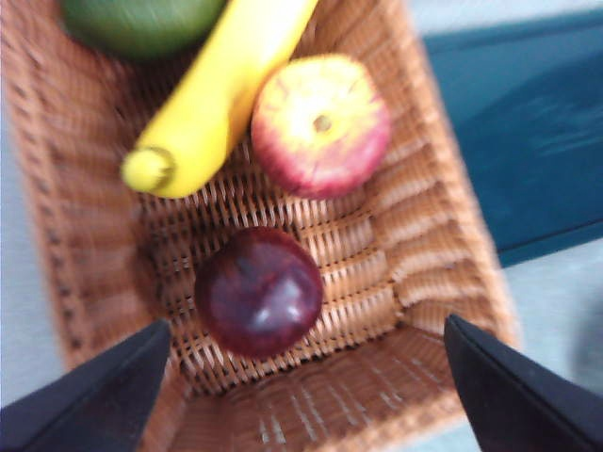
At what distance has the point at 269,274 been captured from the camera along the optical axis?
185mm

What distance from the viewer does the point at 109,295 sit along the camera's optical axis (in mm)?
195

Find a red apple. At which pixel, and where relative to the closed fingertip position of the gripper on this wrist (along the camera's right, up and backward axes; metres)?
(320, 125), offset (0.005, 0.076, -0.073)

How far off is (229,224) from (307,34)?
0.430 ft

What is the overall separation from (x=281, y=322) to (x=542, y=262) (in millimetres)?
198

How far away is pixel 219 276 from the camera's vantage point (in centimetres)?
18.8

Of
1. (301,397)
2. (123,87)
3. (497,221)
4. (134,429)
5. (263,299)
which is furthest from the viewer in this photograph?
(497,221)

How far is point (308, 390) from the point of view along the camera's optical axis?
8.61 inches

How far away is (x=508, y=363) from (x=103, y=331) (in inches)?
6.32

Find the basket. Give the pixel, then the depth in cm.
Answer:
[86, 188], 20.0 cm

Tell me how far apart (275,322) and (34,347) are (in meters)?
0.141

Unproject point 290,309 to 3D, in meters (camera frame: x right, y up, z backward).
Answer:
(-0.008, -0.035, -0.182)

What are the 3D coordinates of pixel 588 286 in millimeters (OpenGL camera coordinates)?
(189, -41, -290)

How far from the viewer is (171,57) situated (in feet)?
0.767

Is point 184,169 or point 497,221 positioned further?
point 497,221

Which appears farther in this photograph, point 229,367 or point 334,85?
point 229,367

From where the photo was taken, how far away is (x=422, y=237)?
233mm

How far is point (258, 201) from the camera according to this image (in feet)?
0.825

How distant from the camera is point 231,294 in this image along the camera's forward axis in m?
0.183

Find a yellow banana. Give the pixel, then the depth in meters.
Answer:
(218,94), 0.206 meters

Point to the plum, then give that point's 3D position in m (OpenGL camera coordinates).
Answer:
(259, 293), at (-0.021, -0.029, -0.184)
